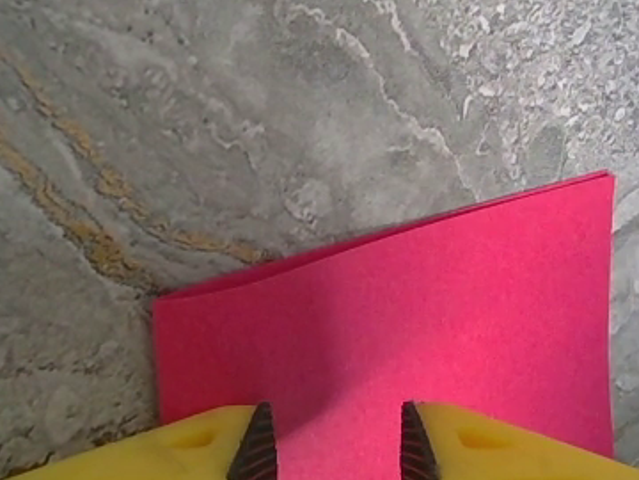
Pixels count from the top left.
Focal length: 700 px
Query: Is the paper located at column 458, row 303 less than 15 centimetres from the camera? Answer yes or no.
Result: yes
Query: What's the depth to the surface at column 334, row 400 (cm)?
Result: 10.3 centimetres
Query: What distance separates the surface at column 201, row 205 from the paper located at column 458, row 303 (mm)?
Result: 50 millimetres
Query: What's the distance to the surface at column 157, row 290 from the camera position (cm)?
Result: 8.4 centimetres
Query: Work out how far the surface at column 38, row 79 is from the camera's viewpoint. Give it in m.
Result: 0.071 metres
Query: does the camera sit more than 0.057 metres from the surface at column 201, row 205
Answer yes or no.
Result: yes
